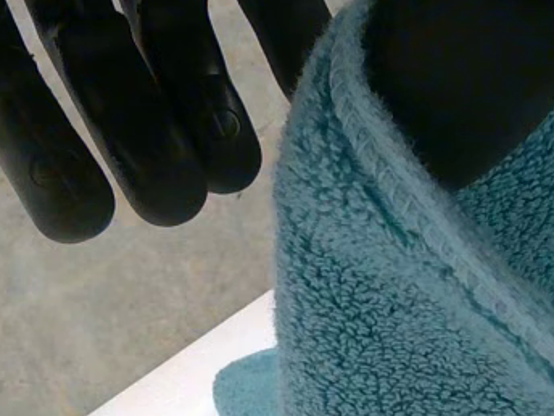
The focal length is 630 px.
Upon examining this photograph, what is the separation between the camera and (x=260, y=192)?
659mm

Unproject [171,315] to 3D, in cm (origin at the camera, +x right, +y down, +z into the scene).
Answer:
(-11.0, 11.1, 64.7)

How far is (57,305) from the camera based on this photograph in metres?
0.622

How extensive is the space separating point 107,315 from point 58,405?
10.6 cm

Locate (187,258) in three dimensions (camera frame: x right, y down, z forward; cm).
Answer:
(-9.2, 5.3, 64.6)

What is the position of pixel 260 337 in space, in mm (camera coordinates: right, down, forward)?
(-15, 116, 560)

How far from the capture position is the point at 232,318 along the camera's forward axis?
648 mm

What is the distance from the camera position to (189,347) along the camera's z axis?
642mm

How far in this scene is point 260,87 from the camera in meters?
0.650

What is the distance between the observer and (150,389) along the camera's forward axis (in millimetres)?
597

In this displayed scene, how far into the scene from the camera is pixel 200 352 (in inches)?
23.99

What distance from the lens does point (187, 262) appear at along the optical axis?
0.647 m

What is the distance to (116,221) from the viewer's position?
629 millimetres
